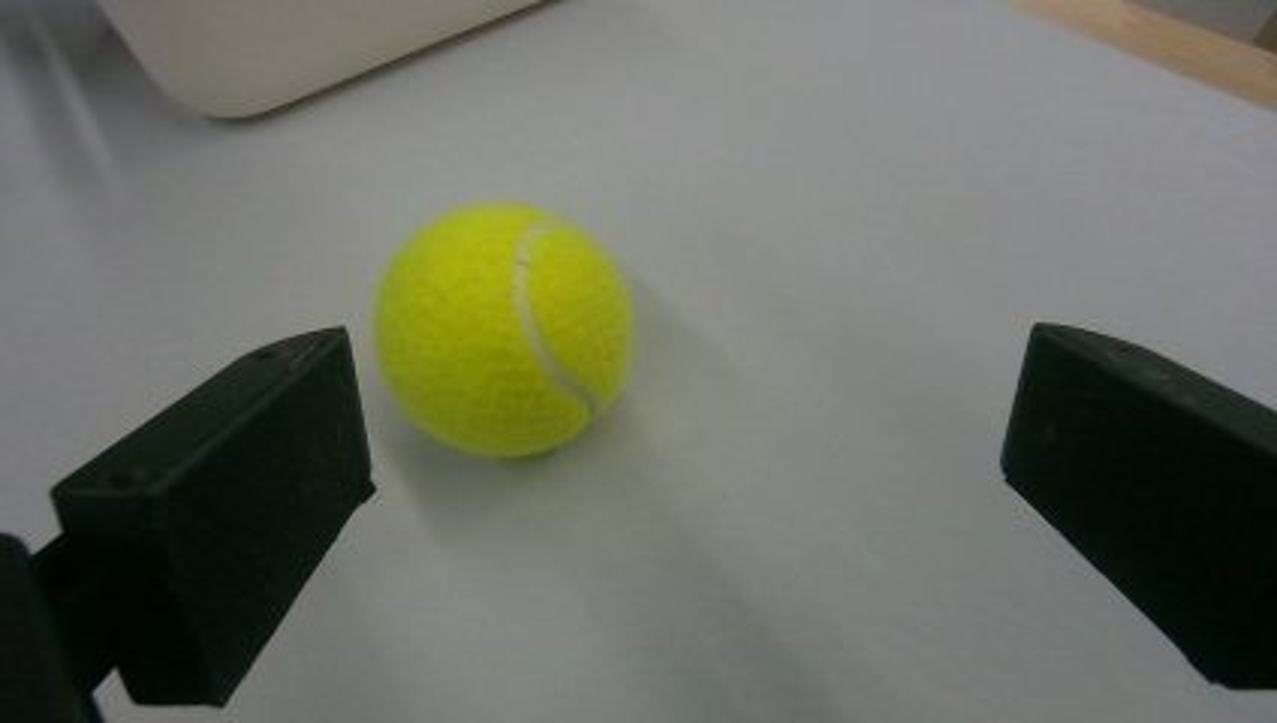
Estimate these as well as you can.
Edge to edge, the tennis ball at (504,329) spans 2.4 inches.
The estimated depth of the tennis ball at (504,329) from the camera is 5.7 inches.
